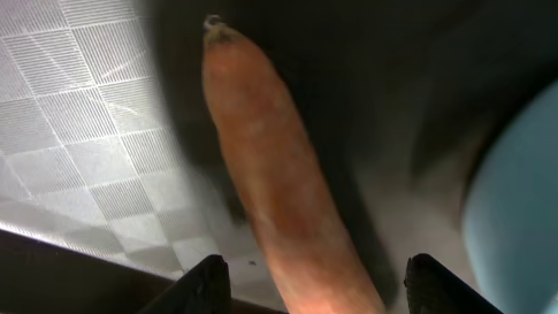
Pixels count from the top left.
What distance separates the spot at pixel (392, 17) from the camera? Measure in centimeters.
=> 8.0
the spot at pixel (264, 93) vs the spot at pixel (364, 147), which is further away
=> spot at pixel (364, 147)
I want to know how far the carrot at (277, 175) is from the camera. Measure in centimeters.
=> 8.1
